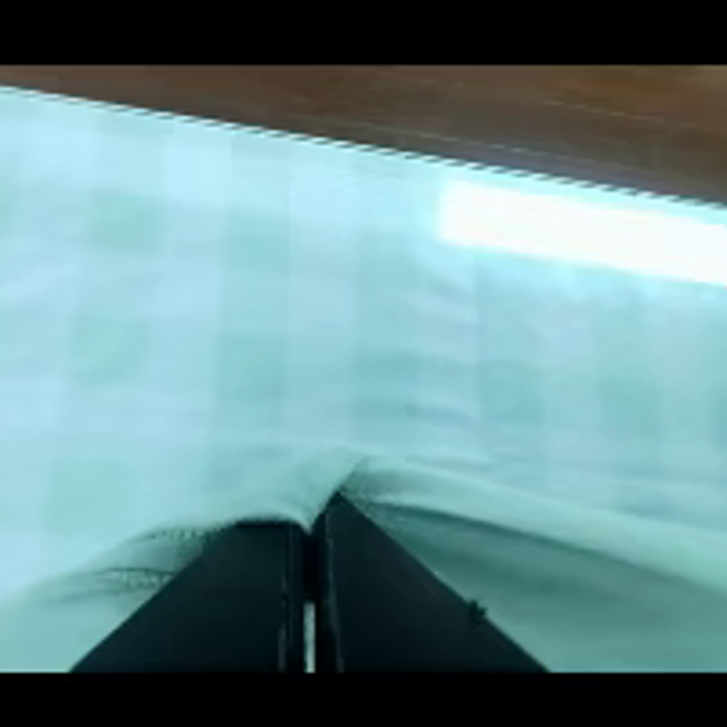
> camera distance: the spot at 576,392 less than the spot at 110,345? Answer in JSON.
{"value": false}
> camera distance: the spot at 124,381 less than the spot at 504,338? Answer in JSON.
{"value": true}
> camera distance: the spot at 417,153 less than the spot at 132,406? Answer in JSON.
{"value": false}
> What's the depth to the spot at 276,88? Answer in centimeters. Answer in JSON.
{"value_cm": 54.5}
